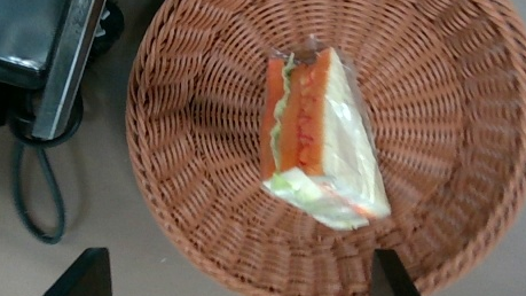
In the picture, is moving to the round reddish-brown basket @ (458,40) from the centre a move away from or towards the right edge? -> towards
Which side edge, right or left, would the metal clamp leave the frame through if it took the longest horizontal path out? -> right
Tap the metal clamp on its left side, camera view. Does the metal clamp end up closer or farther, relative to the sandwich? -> closer
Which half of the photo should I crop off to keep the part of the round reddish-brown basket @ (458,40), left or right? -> left
